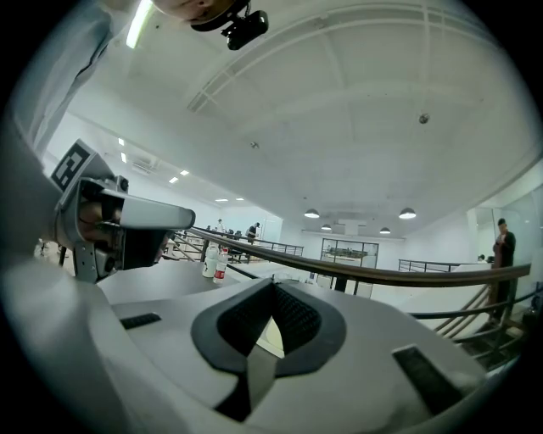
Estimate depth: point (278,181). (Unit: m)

About 4.579 meters.

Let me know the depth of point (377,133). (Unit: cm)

Roughly 207.1 centimeters.

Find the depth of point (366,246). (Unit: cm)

Somewhere near 521.9 centimeters.

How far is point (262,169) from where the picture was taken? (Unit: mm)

It's about 3944 millimeters away.

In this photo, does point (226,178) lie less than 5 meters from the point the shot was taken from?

Yes.

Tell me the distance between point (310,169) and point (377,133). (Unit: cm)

~218.0 centimeters

